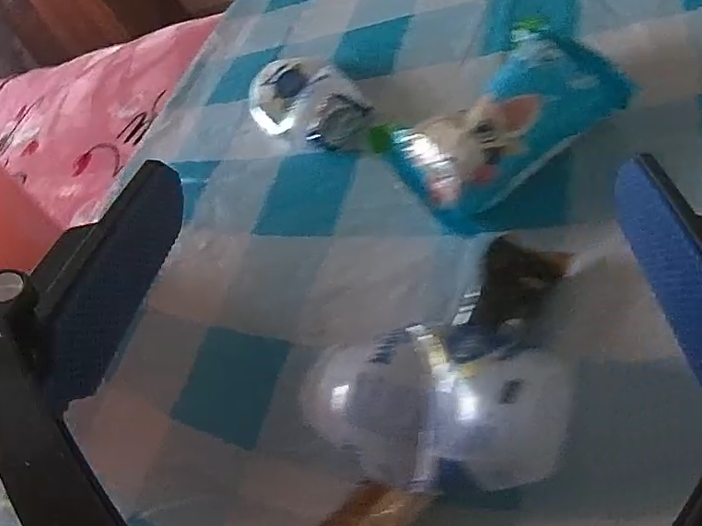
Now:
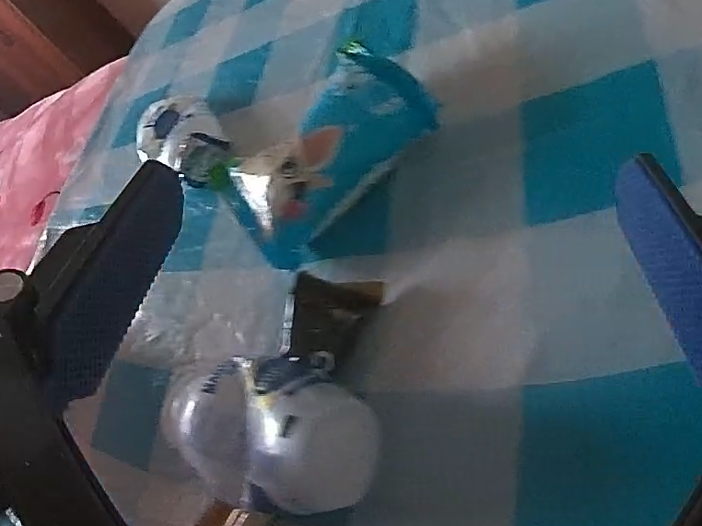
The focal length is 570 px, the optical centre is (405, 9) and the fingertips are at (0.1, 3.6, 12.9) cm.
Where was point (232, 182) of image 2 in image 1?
[395, 145]
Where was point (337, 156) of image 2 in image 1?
[536, 124]
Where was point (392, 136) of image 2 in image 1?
[588, 111]
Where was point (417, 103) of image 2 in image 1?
[612, 82]
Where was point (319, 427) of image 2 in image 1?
[542, 394]
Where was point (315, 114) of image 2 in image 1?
[508, 82]
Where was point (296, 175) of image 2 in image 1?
[492, 139]
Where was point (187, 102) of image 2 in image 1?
[315, 64]
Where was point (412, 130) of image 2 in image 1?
[604, 107]
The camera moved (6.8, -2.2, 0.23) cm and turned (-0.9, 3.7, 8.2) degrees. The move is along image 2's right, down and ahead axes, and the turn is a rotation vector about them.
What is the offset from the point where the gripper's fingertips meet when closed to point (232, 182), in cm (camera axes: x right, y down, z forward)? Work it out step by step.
Same point in image 1: (395, 145)
Lens distortion: too large to triangulate
Depth by eye ≈ 24.4 cm
Right of the camera ≈ -7.9 cm
Down from the camera ≈ 8.0 cm
Offset = (right, down, depth) − fingertips = (-7.9, 8.0, 24.4) − (0.1, 3.6, 12.9) = (-8.0, 4.4, 11.5) cm
Would the fingertips close on that exact spot? no
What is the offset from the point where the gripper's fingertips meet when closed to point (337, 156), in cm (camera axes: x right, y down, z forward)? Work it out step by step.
Same point in image 1: (536, 124)
Lens distortion: small
Without the rotation = (536, 124) rotated by (0.9, -3.7, -8.2) degrees = (512, 96)
Disparity in x = 512 − 337 = 175 px
Pixels from centre = 512 − 405 = 107 px
Depth = (focal length × move right − pixels from centre × move ahead) / disparity = (570 × 6.8 − 107 × 0.23) / 175 = (3876 − 24.61) / 175 = 3851.39 / 175 = 22.0 cm
Right of the camera ≈ -2.7 cm
Down from the camera ≈ 5.9 cm
Offset = (right, down, depth) − fingertips = (-2.7, 5.9, 22.0) − (0.1, 3.6, 12.9) = (-2.8, 2.3, 9.1) cm
Would the fingertips close on that exact spot? no
